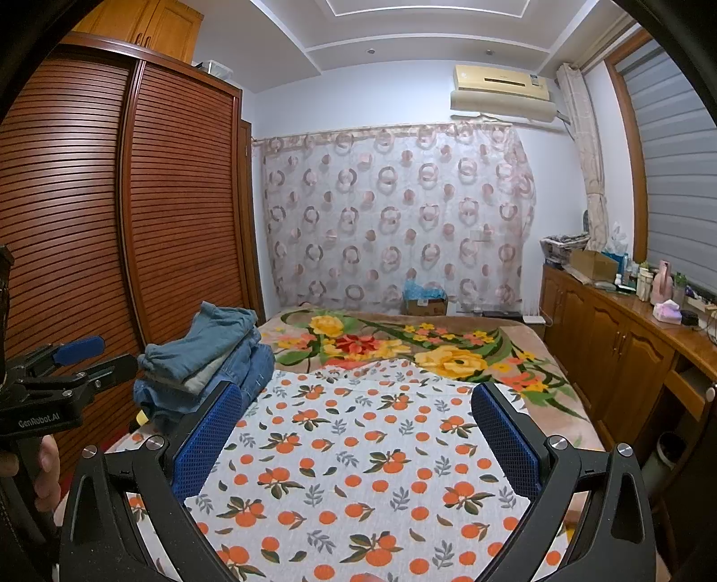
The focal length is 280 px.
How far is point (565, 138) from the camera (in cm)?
149.0
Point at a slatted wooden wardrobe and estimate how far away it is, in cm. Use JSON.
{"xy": [128, 221], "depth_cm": 72.3}
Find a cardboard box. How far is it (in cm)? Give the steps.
Location: (421, 308)
Edges: (402, 308), (446, 306)
Apparent size = √((446 − 402)² + (308 − 306)²) = 44 px
Physical size ≈ 33.5 cm
Distance from the camera = focal length × physical size ÷ apparent size = 280 × 33.5 ÷ 44 = 213.2 cm
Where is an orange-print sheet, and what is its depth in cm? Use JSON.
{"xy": [342, 476], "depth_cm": 30.2}
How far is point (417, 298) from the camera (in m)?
2.059
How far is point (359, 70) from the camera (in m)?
1.815
